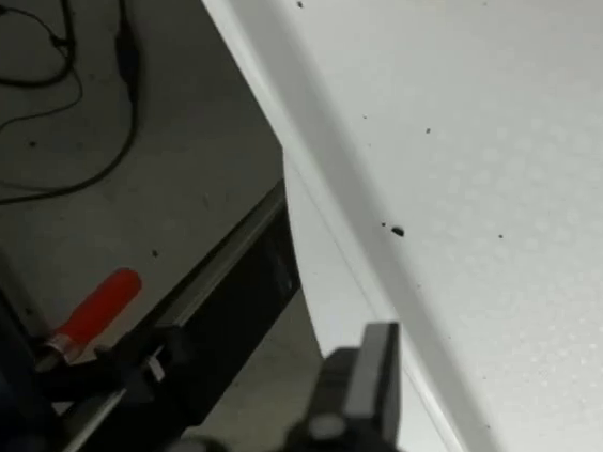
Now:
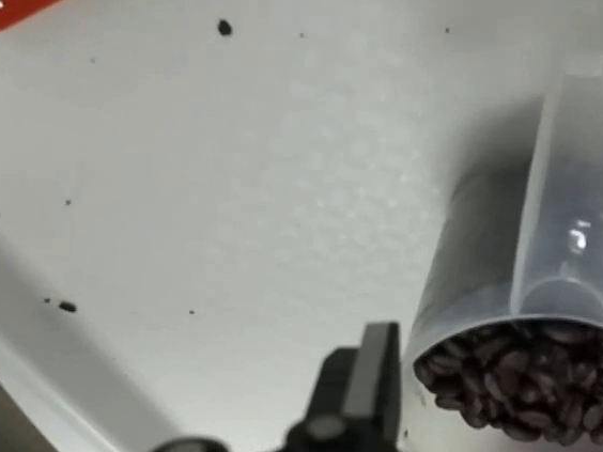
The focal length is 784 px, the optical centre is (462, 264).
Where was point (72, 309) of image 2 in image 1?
[401, 233]
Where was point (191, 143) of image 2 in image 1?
[545, 72]
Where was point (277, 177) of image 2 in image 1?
out of view
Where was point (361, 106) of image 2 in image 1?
out of view
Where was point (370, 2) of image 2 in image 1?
out of view
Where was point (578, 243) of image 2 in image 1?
out of view
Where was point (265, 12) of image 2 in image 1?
out of view
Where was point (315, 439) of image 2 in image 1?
on the gripper
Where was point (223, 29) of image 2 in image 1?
out of view
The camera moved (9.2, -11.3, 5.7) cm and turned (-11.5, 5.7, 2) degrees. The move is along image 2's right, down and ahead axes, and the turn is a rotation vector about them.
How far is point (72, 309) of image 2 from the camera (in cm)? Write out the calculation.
Match in image 1: (401, 233)
Lens distortion: small
Without the rotation = (401, 233) rotated by (11.5, -5.7, -2) degrees = (315, 74)
Parallax in x = 315 - 72 = 243 px
Pixels from centre = 315 - 462 = -147 px
Depth = (focal length * move right - pixels from centre * move ahead) / parallax = (784 * 9.2 - (-147) * 5.7) / 243 = (7212.8 - (-837.9)) / 243 = 8050.7 / 243 = 33.1 cm
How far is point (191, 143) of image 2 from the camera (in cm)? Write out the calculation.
Match in image 1: (545, 72)
Lens distortion: small
Without the rotation = (545, 72) rotated by (11.5, -5.7, -2) degrees = (460, -106)
Parallax in x = 460 - 191 = 269 px
Pixels from centre = 460 - 462 = -2 px
Depth = (focal length * move right - pixels from centre * move ahead) / parallax = (784 * 9.2 - (-2) * 5.7) / 269 = (7212.8 - (-11.4)) / 269 = 7224.2 / 269 = 26.9 cm
